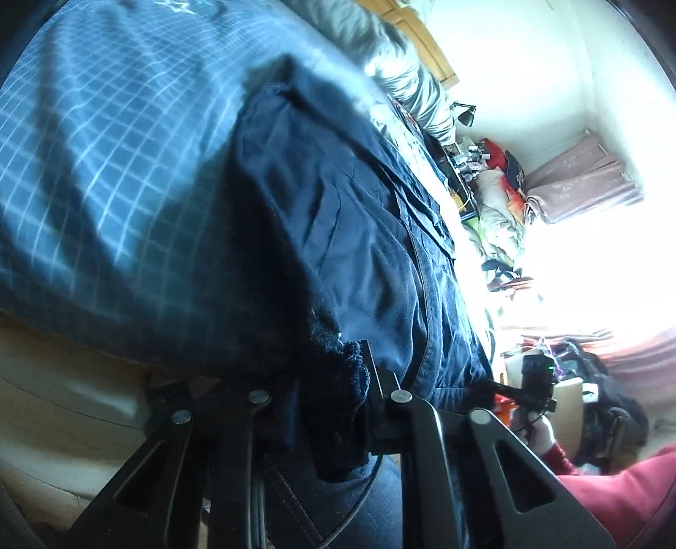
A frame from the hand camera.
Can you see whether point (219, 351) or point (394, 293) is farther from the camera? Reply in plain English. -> Point (394, 293), by depth.
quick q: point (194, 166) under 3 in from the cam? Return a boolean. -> False
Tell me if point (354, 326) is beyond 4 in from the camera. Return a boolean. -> True
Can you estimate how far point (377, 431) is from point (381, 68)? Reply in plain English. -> approx 57.8 in
